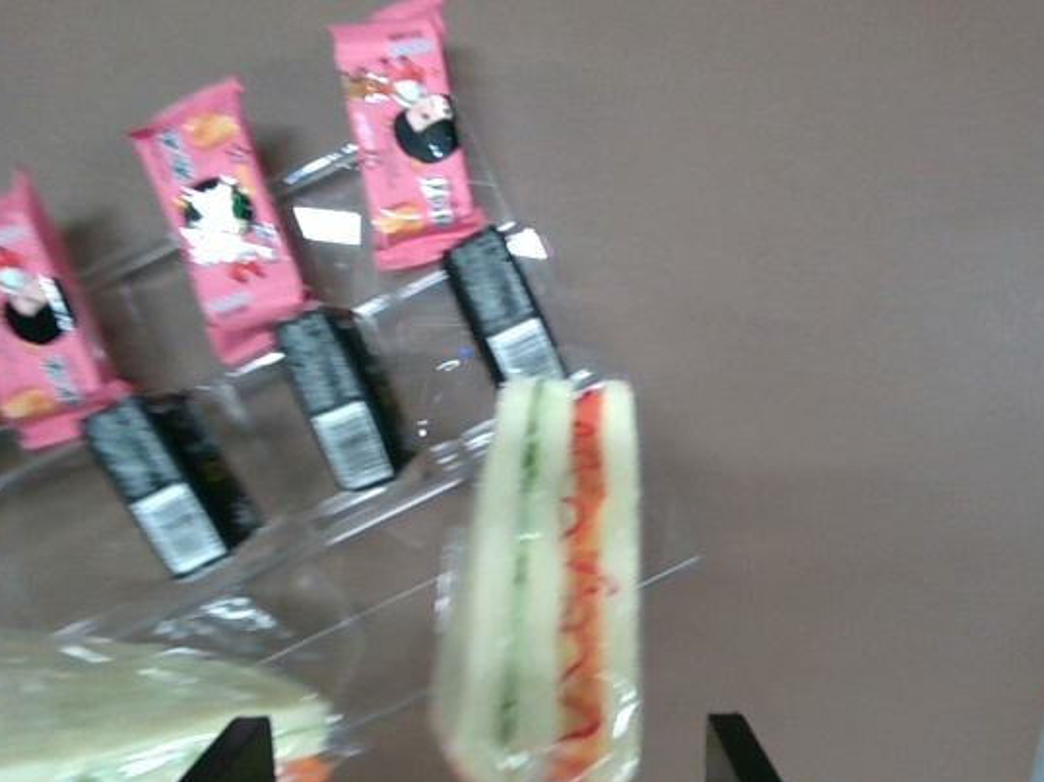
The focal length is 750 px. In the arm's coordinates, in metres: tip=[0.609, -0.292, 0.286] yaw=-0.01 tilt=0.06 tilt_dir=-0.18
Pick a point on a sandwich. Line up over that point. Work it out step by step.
Sandwich: at (546, 600)
Spot straight below the gripper: (498, 617)
Error right in the image ≈ 0.014 m
Error up in the image ≈ 0.002 m
Image right, in the arm's axes = (cos(yaw), sin(yaw)) = (cos(-0.01), sin(-0.01)) = (1.000, -0.010)
Image up, in the arm's axes = (-sin(yaw), cos(yaw)) = (0.010, 1.000)
Move = error right × image right + error up × image up = 0.014 × (1.000, -0.010) + 0.002 × (0.010, 1.000) = (0.014, 0.002) m
Goal = tip + move = (0.609, -0.292) + (0.014, 0.002) = (0.623, -0.290) m
Length of the move = √(0.014² + 0.002²) = 0.014 m
Lined up before moving (within 0.02 m)? 0.014 < 0.02, so yes
